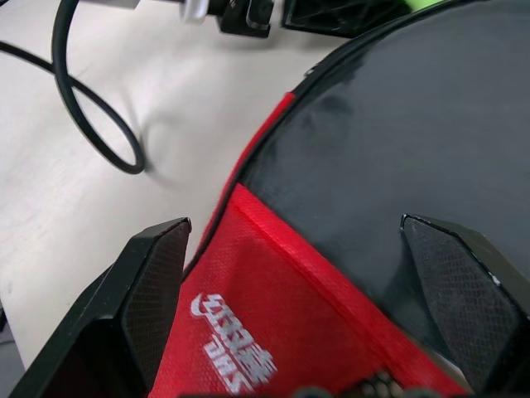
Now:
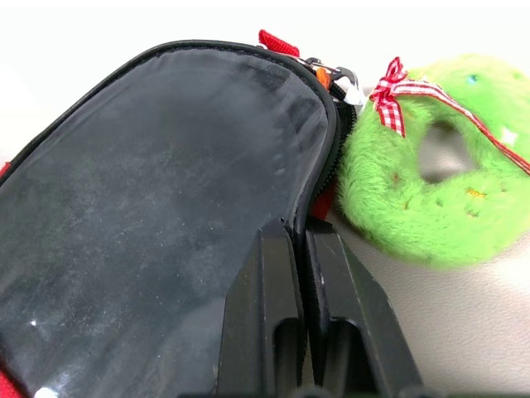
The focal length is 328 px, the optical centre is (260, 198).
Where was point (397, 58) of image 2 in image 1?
out of view
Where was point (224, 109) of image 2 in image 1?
out of view
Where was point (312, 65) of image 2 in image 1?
out of view
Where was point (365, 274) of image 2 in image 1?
on the gripper
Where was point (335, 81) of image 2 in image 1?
out of view
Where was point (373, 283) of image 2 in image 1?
on the gripper
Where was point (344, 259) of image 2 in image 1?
on the gripper
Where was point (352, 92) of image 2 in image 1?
out of view
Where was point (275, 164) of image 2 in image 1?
out of view
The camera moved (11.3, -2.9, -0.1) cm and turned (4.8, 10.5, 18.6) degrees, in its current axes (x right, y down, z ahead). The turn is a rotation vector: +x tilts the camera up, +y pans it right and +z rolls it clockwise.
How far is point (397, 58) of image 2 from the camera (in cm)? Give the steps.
Match in image 1: out of view, so can't triangulate
Estimated depth: about 13.6 cm
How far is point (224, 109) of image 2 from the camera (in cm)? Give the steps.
Match in image 1: out of view, so can't triangulate
Estimated depth: about 14.0 cm
